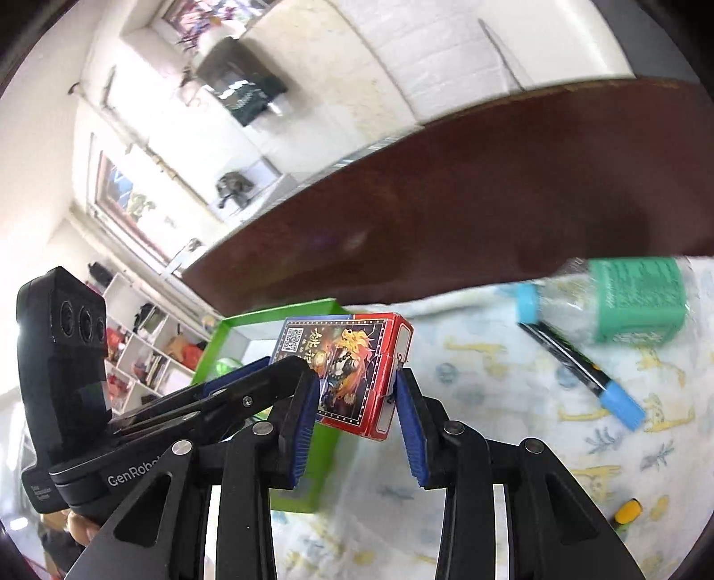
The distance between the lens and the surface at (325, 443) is 9 inches.
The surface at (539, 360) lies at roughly 7 inches from the camera.
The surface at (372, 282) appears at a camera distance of 10 inches.
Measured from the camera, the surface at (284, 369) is 5 inches away.
